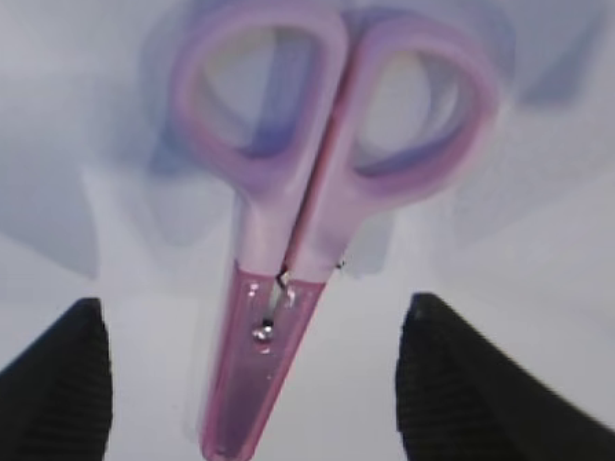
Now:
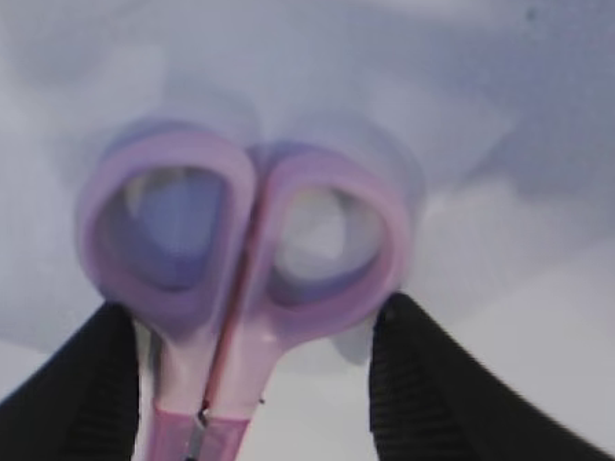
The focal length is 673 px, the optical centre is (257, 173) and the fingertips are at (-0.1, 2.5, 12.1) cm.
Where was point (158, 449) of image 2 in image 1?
[238, 308]
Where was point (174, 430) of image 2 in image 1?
[253, 290]
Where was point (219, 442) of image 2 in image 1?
[295, 305]
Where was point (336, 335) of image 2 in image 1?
[417, 205]
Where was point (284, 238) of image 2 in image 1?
[371, 105]
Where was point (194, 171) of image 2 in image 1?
[287, 36]
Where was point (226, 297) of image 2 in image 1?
[312, 160]
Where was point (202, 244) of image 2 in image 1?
[288, 108]
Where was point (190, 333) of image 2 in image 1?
[274, 195]
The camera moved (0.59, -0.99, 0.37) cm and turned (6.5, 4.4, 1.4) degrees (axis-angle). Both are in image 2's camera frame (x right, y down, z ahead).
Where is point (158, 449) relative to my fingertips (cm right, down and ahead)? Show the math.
Match in image 1: (238, 308)
Lens distortion: small
Corrected for the turn = (238, 308) rotated by (-6.5, -4.4, -1.4) degrees = (189, 392)
Shift in y = 392 - 449 = -57 px
Pixels from centre = 392 - 173 = 219 px
Depth = (focal length × move down - pixels from centre × move ahead) / shift = (673 × (-0.99) - 219 × 0.37) / (-57) = (-666.27 - 81.03) / (-57) = -747.3 / (-57) = 13.1 cm
Right of the camera = (x - centre x) × depth / focal length = (158 - 257) × 13.1 / 673 = -1.9 cm
Down from the camera = (y - centre y) × depth / focal length = (449 - 173) × 13.1 / 673 = 5.4 cm
From the fingertips = (right, down, depth) - fingertips = (-1.9, 5.4, 13.1) - (-0.1, 2.5, 12.1) = (-1.8, 2.9, 1.0) cm
Would the fingertips close on that exact spot? no
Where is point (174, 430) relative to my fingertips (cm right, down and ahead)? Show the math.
Match in image 1: (253, 290)
Lens distortion: small
Corrected for the turn = (253, 290) rotated by (-6.5, -4.4, -1.4) degrees = (204, 372)
Shift in y = 372 - 430 = -58 px
Pixels from centre = 372 - 173 = 199 px
Depth = (focal length × move down - pixels from centre × move ahead) / shift = (673 × (-0.99) - 199 × 0.37) / (-58) = (-666.27 - 73.63) / (-58) = -739.9 / (-58) = 12.8 cm
Right of the camera = (x - centre x) × depth / focal length = (174 - 257) × 12.8 / 673 = -1.6 cm
Down from the camera = (y - centre y) × depth / focal length = (430 - 173) × 12.8 / 673 = 4.9 cm
From the fingertips = (right, down, depth) - fingertips = (-1.6, 4.9, 12.8) - (-0.1, 2.5, 12.1) = (-1.5, 2.4, 0.7) cm
Would the fingertips close on that exact spot? no
